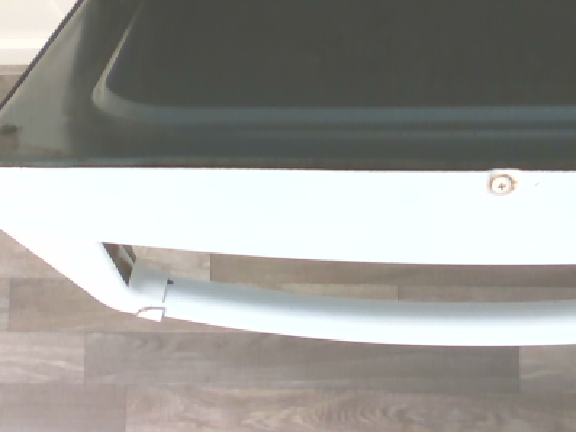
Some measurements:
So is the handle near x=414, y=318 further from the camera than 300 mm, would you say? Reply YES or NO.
YES.
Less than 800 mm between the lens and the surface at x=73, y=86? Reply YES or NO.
YES.
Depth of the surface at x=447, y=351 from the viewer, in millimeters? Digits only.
1103
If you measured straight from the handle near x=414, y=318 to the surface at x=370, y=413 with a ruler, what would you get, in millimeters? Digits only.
671
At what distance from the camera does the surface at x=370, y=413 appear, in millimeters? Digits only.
1096
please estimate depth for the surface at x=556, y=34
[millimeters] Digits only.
527
